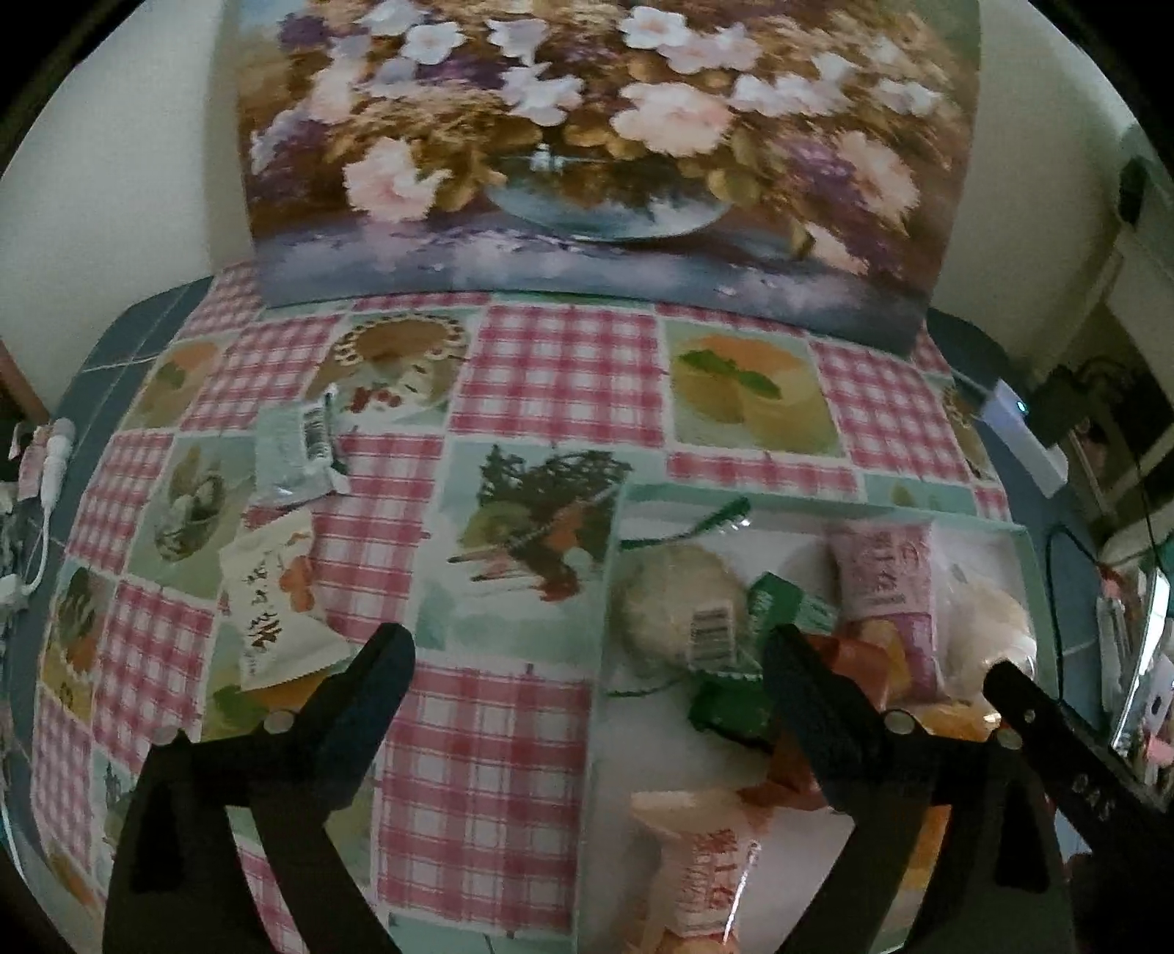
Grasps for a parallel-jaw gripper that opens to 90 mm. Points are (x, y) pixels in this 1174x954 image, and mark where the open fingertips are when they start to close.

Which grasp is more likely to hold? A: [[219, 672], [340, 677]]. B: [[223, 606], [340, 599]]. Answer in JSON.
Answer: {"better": "B", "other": "slips"}

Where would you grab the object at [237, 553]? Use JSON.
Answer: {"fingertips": [[229, 628], [338, 572]]}

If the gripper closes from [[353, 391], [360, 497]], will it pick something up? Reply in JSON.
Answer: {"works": false, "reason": "slips"}

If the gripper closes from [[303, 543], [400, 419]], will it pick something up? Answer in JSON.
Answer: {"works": false, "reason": "slips"}

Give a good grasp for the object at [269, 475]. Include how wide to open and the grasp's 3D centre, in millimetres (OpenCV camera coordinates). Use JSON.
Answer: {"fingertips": [[249, 459], [366, 423]], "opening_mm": 87, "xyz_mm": [-170, -38, 233]}

